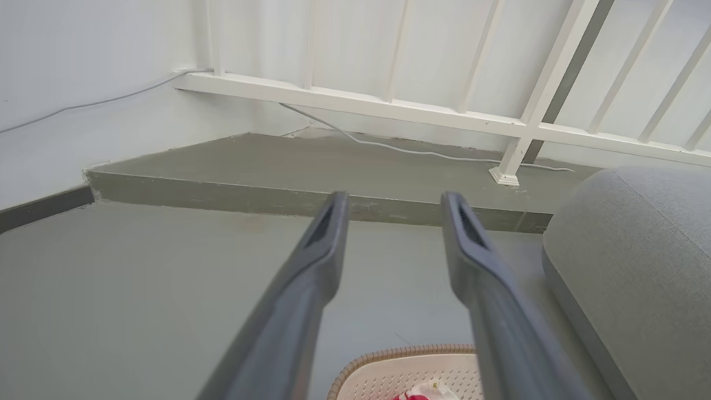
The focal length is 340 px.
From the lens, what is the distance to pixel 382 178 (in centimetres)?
85.1

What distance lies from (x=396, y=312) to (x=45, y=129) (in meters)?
0.712

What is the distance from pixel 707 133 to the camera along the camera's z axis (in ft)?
2.928

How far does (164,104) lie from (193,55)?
0.405 feet

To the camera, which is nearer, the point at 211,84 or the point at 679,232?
the point at 679,232

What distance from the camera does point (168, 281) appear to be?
24.46 inches

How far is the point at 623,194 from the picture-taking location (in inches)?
20.49

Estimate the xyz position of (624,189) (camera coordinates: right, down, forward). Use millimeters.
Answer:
(456, -16, 523)

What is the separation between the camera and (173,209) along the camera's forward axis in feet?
2.493

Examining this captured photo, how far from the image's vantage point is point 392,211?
0.807 metres

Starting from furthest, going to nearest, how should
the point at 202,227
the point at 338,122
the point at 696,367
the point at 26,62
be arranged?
the point at 338,122, the point at 202,227, the point at 26,62, the point at 696,367

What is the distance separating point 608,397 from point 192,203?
0.869 m

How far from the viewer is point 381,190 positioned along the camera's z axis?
810 mm

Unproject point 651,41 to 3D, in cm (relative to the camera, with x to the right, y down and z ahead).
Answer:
(77.9, -41.7, 77.3)

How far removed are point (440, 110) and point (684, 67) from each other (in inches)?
26.68

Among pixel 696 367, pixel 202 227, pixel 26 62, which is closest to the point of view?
pixel 696 367

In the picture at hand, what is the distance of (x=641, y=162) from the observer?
3.241ft

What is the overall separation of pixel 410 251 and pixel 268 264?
12.18 inches

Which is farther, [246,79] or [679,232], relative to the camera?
[246,79]

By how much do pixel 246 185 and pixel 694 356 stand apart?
790mm

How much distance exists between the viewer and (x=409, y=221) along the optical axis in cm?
82.9

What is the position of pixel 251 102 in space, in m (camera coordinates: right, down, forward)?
(-0.274, -0.258, 0.895)
